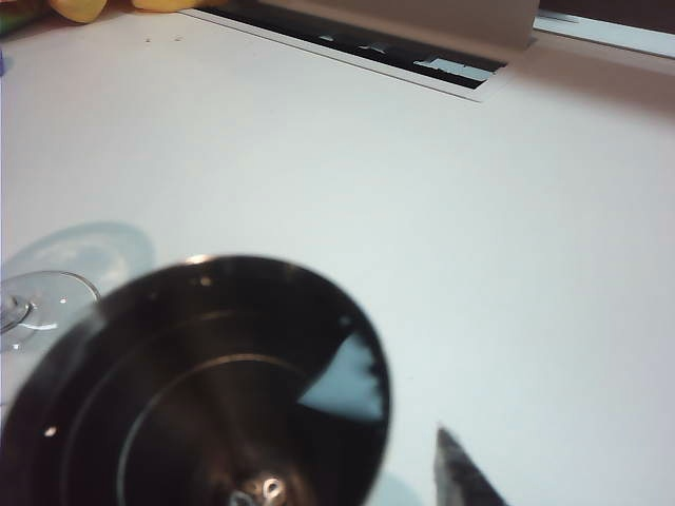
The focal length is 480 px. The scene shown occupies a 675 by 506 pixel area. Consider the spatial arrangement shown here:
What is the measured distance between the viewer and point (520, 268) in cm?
23.4

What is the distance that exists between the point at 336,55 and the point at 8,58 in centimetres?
31.7

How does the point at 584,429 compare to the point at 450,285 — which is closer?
the point at 584,429

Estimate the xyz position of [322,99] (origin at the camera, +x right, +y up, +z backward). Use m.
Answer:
(-0.017, 0.117, -0.371)

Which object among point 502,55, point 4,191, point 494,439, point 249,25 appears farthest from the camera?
point 249,25

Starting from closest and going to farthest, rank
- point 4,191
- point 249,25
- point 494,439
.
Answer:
point 494,439
point 4,191
point 249,25

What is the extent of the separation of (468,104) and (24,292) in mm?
302

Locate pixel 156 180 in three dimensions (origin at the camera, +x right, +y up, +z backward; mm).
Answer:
(-117, 44, -301)

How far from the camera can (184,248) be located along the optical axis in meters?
0.255

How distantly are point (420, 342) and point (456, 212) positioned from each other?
3.60 inches

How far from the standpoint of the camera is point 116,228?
269 millimetres

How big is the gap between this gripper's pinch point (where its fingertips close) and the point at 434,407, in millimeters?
101

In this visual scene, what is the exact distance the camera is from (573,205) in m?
0.266

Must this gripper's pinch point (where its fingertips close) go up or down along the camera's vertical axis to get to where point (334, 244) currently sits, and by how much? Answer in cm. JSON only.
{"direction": "up", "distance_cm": 4.1}

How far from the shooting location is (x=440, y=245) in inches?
9.78

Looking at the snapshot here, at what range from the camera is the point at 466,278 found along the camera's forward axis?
0.230 m

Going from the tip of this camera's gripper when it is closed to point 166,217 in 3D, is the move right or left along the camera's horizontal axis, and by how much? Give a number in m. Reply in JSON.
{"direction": "left", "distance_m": 0.092}

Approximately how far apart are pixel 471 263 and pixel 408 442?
0.098 m

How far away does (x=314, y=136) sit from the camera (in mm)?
332

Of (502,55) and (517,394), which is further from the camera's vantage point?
(502,55)

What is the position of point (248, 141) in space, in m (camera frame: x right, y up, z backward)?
(-0.065, 0.075, -0.330)

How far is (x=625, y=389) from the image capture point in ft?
0.609

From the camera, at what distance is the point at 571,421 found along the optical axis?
177mm

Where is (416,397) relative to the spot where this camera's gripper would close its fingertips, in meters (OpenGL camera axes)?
(0.037, -0.020, -0.091)

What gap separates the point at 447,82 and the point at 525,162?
4.59 inches

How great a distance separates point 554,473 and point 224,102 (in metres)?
0.328

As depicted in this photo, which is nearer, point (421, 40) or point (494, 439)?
point (494, 439)
